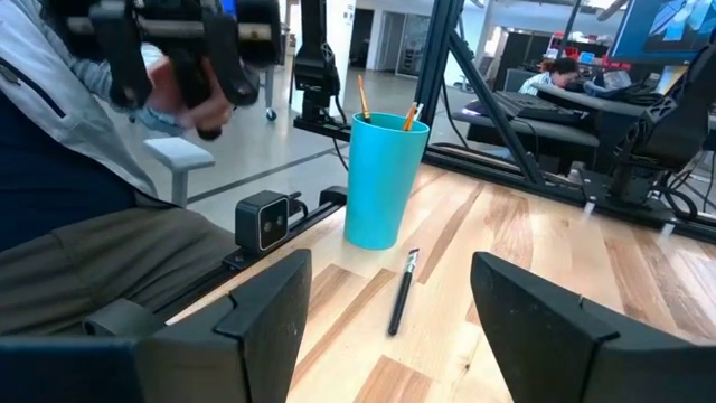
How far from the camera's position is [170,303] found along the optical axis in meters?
0.27

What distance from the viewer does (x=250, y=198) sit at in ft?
1.08

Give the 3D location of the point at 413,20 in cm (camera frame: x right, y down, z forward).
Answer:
(87.1, -286.4, 569.9)

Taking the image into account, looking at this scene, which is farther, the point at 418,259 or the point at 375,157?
the point at 418,259

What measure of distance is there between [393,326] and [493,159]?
21.25 inches

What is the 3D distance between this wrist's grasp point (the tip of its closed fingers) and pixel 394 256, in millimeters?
274

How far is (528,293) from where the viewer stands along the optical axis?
77 millimetres

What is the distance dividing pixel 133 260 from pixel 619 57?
1.45 meters

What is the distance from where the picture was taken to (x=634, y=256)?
45.9 centimetres

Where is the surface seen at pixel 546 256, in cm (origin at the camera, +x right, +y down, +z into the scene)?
(22.2, 6.4, 42.7)

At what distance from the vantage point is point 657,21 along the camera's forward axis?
40.76 inches

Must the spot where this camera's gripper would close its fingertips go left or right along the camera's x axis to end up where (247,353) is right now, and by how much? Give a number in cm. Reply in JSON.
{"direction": "left", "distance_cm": 2.9}

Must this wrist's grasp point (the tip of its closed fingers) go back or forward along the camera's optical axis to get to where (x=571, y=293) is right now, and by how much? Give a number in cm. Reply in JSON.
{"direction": "back", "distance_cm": 3.2}

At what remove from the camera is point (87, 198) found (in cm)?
46.7

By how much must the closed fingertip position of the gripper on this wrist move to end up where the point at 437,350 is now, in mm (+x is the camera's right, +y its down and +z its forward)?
(49, 91, 159)

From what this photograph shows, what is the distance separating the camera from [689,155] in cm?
51.2

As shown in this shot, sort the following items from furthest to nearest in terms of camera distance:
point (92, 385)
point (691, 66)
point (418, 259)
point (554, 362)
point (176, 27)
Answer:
point (691, 66)
point (418, 259)
point (176, 27)
point (554, 362)
point (92, 385)

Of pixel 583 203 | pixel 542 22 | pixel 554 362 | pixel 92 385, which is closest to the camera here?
pixel 92 385

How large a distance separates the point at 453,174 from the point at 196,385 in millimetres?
656

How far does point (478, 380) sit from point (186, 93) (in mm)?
308

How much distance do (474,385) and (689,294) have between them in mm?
321

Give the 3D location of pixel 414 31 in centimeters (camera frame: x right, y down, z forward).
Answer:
(90.1, -272.5, 578.2)

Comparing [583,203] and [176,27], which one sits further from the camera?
[583,203]

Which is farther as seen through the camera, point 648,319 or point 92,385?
point 648,319

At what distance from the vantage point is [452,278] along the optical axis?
357 millimetres

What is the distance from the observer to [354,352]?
25.5 cm

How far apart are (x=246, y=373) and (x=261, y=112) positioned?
4.64 meters
